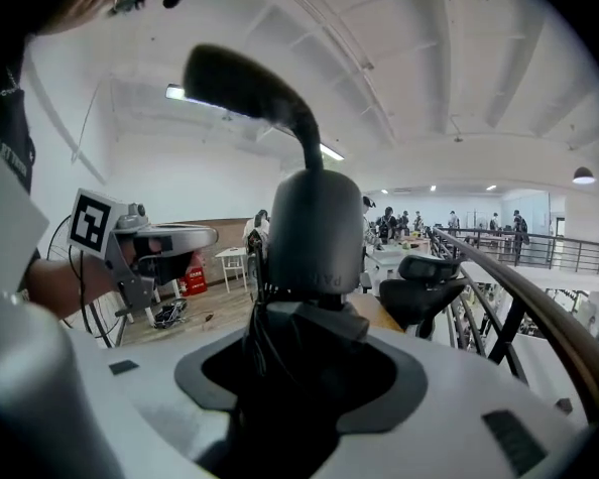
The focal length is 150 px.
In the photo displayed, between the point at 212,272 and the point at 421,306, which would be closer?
the point at 421,306

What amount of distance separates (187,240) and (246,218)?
10.564 ft

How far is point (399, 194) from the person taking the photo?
4.151m

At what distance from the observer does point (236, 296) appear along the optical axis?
7.519ft

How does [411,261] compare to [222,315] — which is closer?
[411,261]

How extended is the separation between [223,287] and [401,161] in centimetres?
493.5

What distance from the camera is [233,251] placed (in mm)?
2642

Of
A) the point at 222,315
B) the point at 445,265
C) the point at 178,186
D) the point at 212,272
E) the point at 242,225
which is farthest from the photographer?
the point at 242,225

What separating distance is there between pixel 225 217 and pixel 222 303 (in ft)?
5.300

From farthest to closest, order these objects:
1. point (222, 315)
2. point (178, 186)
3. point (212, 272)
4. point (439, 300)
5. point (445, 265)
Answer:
point (212, 272)
point (178, 186)
point (222, 315)
point (439, 300)
point (445, 265)

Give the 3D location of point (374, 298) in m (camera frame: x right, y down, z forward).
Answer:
(0.437, 0.347, 0.798)

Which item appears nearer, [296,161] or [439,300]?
[439,300]

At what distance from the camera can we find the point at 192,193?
7.683ft

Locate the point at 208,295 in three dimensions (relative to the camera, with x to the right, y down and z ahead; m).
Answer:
(-1.545, 0.945, 2.273)

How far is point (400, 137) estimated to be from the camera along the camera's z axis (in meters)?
2.846

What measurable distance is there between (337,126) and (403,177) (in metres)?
2.065

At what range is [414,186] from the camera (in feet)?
10.132

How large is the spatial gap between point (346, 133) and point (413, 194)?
2881 millimetres

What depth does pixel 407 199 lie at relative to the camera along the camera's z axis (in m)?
4.097

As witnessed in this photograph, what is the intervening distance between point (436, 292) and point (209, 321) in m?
2.223

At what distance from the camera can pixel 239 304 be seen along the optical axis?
2085 mm

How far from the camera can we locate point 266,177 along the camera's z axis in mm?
3424

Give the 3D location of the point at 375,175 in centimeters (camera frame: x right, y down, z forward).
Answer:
(205.6, -173.7, 371.2)
